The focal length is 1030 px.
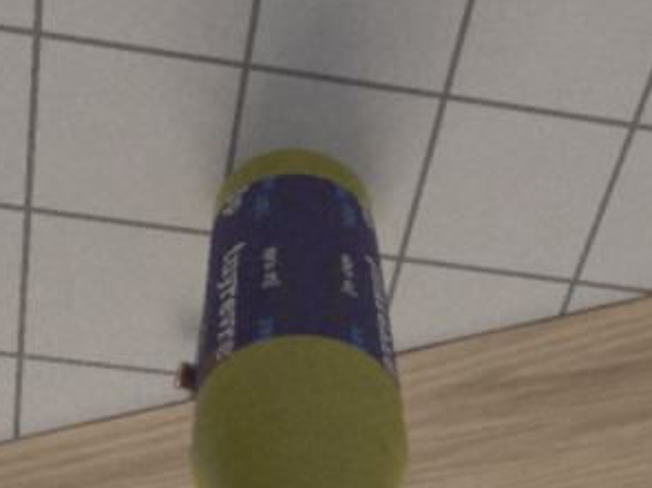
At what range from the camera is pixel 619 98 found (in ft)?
1.01

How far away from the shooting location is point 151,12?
0.938 feet

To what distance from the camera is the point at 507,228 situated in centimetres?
33.3

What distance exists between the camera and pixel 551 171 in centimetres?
32.1

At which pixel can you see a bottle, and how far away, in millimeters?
(297, 416), 222 millimeters

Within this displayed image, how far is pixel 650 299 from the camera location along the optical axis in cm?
34.9

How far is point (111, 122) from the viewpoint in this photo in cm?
30.5

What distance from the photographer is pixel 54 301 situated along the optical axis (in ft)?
1.12
